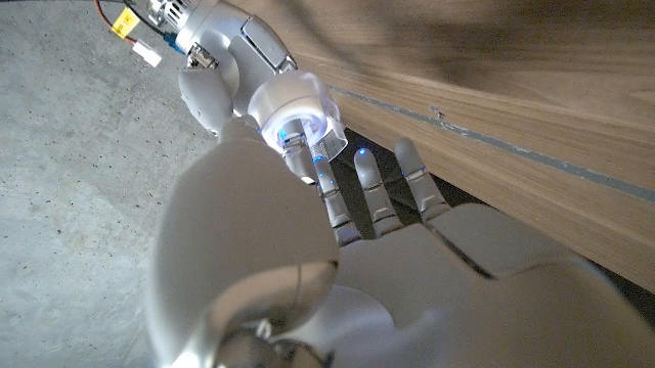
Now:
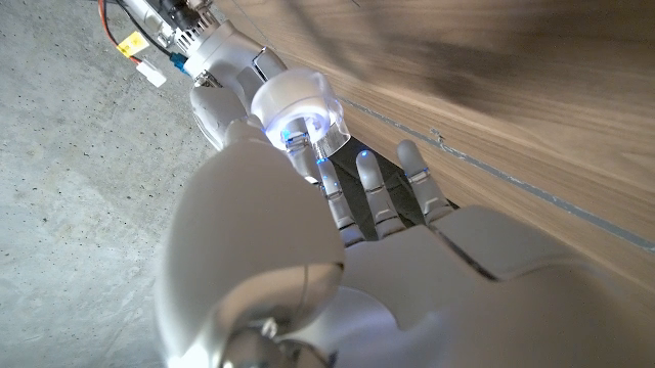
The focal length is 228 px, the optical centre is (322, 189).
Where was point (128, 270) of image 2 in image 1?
[140, 278]
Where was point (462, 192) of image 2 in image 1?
[467, 175]
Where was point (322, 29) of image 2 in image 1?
[313, 13]
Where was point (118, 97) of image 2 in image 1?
[122, 107]
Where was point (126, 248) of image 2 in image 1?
[137, 257]
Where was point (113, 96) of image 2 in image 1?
[117, 107]
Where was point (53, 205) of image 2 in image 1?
[66, 217]
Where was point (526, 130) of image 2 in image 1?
[527, 87]
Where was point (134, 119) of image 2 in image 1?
[139, 128]
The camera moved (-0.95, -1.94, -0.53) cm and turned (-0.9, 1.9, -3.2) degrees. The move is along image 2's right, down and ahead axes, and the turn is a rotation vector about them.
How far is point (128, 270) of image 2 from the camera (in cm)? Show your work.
Match in image 1: (140, 278)
Lens distortion: small, but non-square pixels can throw off triangulation
Depth by eye ≈ 80.2 cm
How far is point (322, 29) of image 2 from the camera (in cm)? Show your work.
Match in image 1: (313, 13)
Lens distortion: small, but non-square pixels can throw off triangulation
Depth by eye ≈ 26.4 cm
